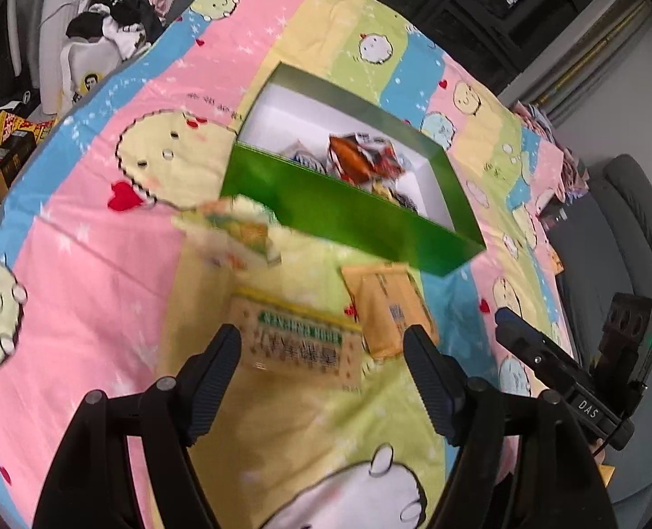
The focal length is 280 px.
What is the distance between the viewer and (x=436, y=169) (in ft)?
1.21

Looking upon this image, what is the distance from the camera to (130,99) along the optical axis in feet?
0.66

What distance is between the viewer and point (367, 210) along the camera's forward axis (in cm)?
21.8

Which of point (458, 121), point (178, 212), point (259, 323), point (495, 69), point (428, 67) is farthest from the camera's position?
point (495, 69)

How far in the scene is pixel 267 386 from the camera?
0.550 feet

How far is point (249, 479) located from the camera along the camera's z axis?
12.5 centimetres

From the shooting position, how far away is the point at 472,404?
0.219 ft

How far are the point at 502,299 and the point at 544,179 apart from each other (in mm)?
624

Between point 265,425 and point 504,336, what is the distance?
0.17 meters

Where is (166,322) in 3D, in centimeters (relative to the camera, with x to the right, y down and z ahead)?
(-10.3, 3.8, 15.5)

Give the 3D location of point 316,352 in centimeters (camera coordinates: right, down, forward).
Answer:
(-0.6, 6.0, 18.2)

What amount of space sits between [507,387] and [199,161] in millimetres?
444

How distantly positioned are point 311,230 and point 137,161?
16.9 centimetres

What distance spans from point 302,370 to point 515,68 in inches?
67.85

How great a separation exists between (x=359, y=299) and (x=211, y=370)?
0.544 feet

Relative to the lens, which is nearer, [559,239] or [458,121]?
[458,121]

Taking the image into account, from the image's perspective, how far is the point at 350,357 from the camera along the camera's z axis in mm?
193

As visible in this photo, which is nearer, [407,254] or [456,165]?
[407,254]

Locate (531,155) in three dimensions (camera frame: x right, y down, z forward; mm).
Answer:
(653, -339, 642)

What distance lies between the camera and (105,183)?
15.7 cm

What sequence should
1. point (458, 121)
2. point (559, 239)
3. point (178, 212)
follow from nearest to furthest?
point (178, 212) → point (458, 121) → point (559, 239)

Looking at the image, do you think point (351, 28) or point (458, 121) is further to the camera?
point (458, 121)

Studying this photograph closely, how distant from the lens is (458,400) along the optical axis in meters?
0.07
